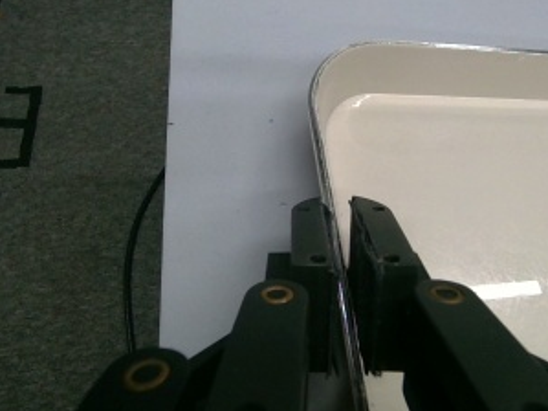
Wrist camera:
Give the depth of the white square plate at column 503, row 189 relative to the camera. Roughly is fine.
0.12 meters
Please tell me the depth of the surface at column 123, row 296 as seen from the camera. Roughly is fine.
0.69 meters
Compute the depth of the surface at column 105, row 259 in camera coordinates. Roughly is fine.
0.72 meters
The surface at column 32, row 259 is further than the surface at column 394, row 134 by how much? Roughly is fine.
0.57 meters
Answer this for the image: the surface at column 87, row 37 closer to the camera than the surface at column 506, row 318? Answer yes or no.
No
Estimate the camera's range to the surface at column 195, row 276. Roughly is fine.
0.11 meters
